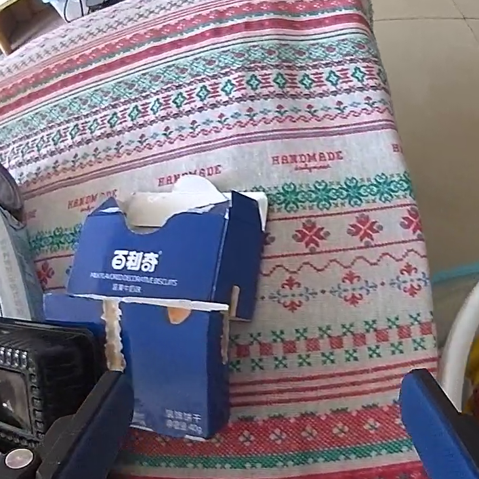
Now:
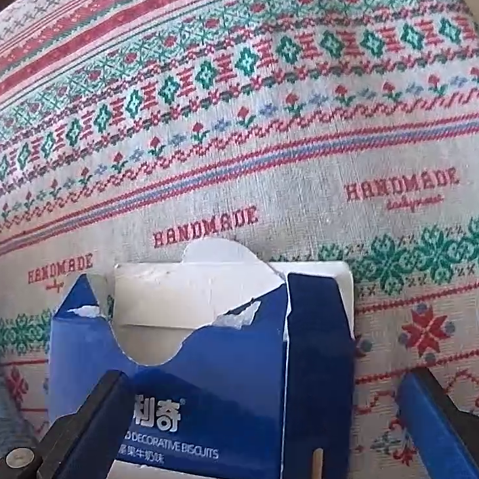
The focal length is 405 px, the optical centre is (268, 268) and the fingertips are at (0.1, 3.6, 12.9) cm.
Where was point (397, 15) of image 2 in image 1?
[327, 64]
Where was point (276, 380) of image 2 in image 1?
[217, 240]
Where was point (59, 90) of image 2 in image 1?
[104, 92]
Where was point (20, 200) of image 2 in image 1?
[68, 158]
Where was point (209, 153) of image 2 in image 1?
[198, 137]
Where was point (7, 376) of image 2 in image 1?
[38, 268]
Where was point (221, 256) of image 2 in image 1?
[196, 188]
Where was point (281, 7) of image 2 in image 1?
[254, 56]
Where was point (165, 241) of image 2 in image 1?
[165, 182]
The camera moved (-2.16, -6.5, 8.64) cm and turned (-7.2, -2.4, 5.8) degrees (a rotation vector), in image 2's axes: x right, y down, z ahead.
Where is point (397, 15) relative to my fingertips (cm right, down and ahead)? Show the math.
Same point in image 1: (327, 64)
Lens distortion: too large to triangulate
Depth ≈ 14.6 cm
Right of the camera ≈ 5.7 cm
Down from the camera ≈ -11.1 cm
Offset = (right, down, depth) - fingertips = (5.7, -11.1, 14.6) - (0.1, 3.6, 12.9) = (5.6, -14.7, 1.7) cm
Between the fingers? no
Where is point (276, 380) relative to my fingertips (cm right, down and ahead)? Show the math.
Same point in image 1: (217, 240)
Lens distortion: small
With the camera's turn undone = (217, 240) rotated by (7.2, 2.4, -5.8) degrees = (228, 193)
Disparity in y = 193 - 380 = -187 px
Pixels from centre = 193 - 268 = -75 px
Depth = (focal length × move down - pixels from centre × move ahead) / disparity = (405 × (-6.5) - (-75) × 8.64) / (-187) = (-2632.5 - (-648)) / (-187) = -1984.5 / (-187) = 10.6 cm
Right of the camera = (x - centre x) × depth / focal length = (276 - 268) × 10.6 / 405 = 0.2 cm
Down from the camera = (y - centre y) × depth / focal length = (380 - 268) × 10.6 / 405 = 2.9 cm
Offset = (right, down, depth) - fingertips = (0.2, 2.9, 10.6) - (0.1, 3.6, 12.9) = (0.1, -0.7, -2.3) cm
Between the fingers? maybe
